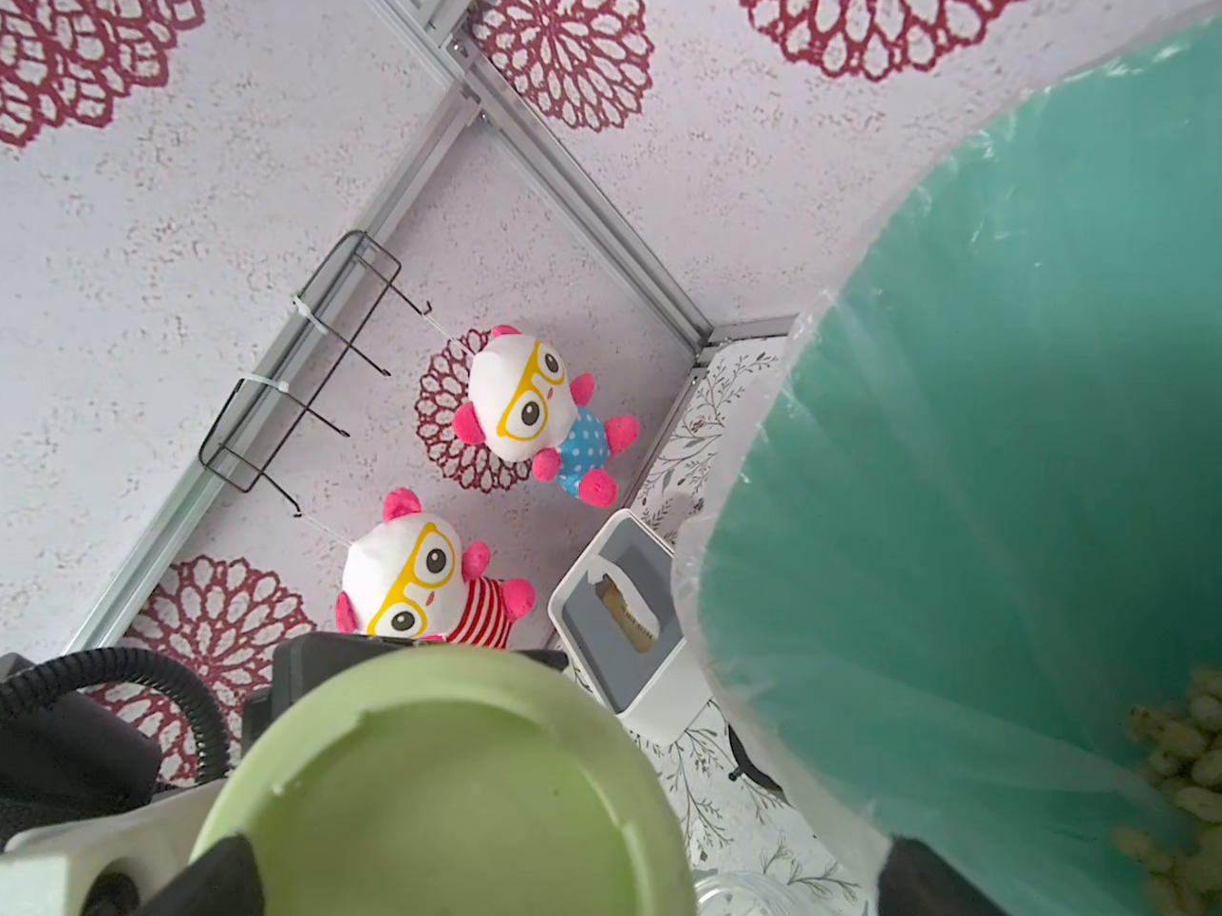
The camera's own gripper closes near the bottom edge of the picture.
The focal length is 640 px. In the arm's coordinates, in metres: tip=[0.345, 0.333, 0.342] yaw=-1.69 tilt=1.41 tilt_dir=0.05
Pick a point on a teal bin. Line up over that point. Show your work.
Teal bin: pixel (1097, 405)
Spot straight below the gripper: (575, 879)
Offset right in the image ≈ 0.119 m
Offset up in the image ≈ 0.166 m
Image right, in the arm's axes = (cos(yaw), sin(yaw)) = (cos(-1.69), sin(-1.69)) = (-0.119, -0.993)
Image up, in the arm's axes = (-sin(yaw), cos(yaw)) = (0.993, -0.119)
Move = offset right × image right + offset up × image up = 0.119 × (-0.119, -0.993) + 0.166 × (0.993, -0.119) = (0.151, -0.138) m
Goal = tip + move = (0.345, 0.333) + (0.151, -0.138) = (0.496, 0.195) m
Distance to move = √(0.151² + (-0.138)²) = 0.205 m
Lined up to begin with (within 0.02 m)? 0.205 ≥ 0.02, so no
